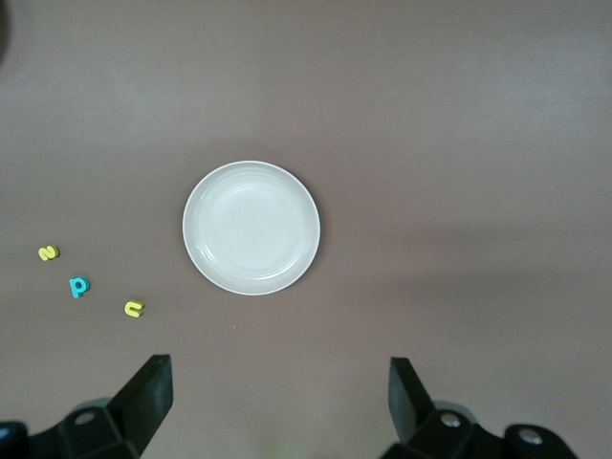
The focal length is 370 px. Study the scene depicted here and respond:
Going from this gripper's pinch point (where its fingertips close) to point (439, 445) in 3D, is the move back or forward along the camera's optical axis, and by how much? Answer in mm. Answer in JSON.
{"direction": "back", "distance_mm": 70}

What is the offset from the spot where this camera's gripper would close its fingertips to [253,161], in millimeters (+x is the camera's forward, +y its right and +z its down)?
(354, -65, -157)

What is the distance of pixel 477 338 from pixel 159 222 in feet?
1.757

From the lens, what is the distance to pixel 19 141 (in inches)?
21.00

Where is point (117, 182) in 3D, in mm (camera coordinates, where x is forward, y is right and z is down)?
(546, -284, -72)

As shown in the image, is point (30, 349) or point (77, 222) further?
point (30, 349)

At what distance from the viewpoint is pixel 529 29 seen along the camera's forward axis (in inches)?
19.75

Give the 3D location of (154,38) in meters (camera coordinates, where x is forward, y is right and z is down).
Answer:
(0.505, -0.212, -0.265)

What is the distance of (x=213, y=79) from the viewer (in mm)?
516

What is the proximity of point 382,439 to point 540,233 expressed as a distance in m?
0.430

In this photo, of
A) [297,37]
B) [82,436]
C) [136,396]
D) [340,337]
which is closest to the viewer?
[82,436]

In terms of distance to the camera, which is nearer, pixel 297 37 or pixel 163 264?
pixel 297 37

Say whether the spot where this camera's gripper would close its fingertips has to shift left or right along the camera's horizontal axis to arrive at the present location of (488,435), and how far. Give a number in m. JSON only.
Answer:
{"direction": "right", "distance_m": 0.062}

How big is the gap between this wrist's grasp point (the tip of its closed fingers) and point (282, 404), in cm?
51.7

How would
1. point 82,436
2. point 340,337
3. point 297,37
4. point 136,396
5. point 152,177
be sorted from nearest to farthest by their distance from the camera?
point 82,436, point 136,396, point 297,37, point 152,177, point 340,337

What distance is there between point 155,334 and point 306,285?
260 millimetres

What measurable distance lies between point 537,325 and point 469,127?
0.338m

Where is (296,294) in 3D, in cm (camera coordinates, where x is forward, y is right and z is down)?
(58.2, -1.8, 9.9)

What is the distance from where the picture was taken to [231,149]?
0.535m

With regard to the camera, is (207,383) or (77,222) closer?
(77,222)

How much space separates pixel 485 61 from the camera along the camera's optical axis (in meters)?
0.510

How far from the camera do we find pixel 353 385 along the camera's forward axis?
61.6 centimetres

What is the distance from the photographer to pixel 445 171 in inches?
21.33

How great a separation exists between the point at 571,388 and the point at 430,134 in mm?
492

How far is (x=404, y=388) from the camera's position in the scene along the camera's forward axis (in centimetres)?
12.3

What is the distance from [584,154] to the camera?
536 mm

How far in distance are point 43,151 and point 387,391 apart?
2.144 feet
